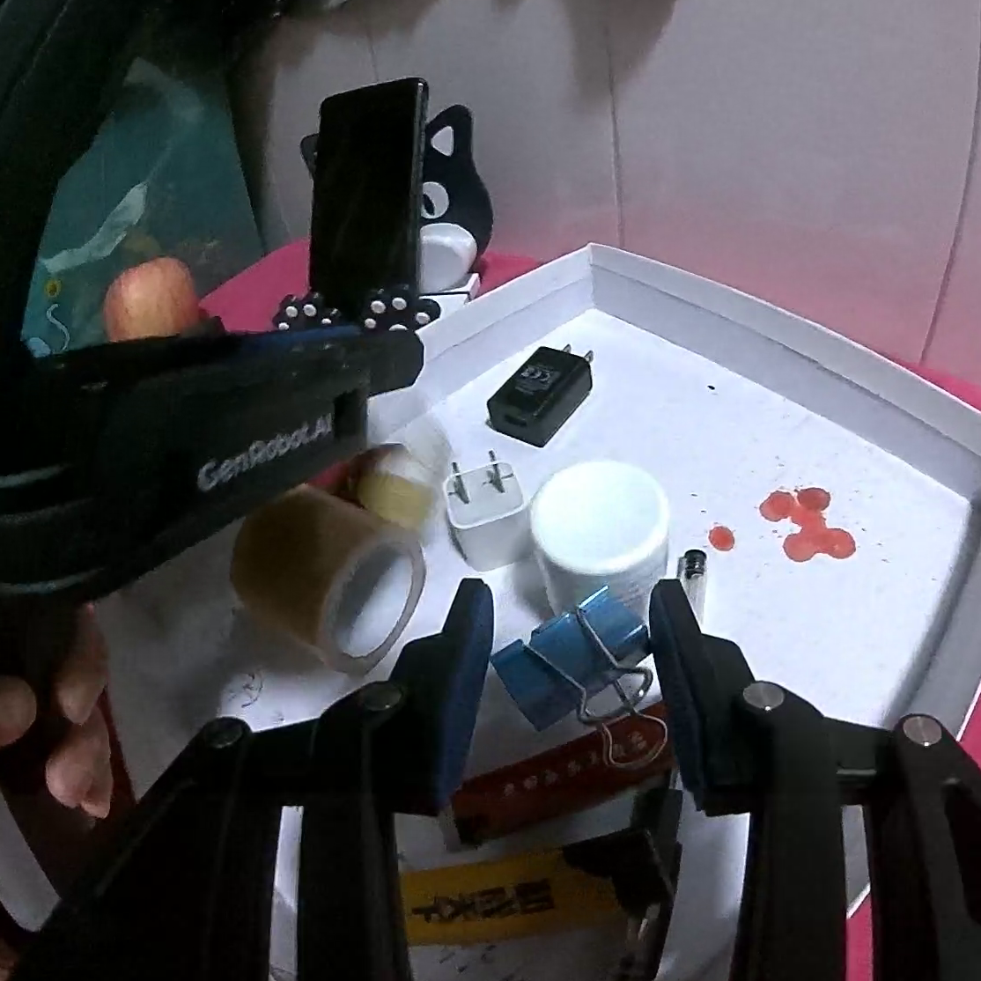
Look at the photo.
Input: Would pulling the black charger toward the brown tape roll mean dragging it to the left in the image?
Output: yes
Input: From the camera's viewpoint, should the brown tape roll be moved right or left to close the sideways gap to the white plug?
Output: right
Input: Using screen coordinates where y increases downward, is the dy needed to move a cursor from the black charger to the brown tape roll positive or negative?
Output: positive
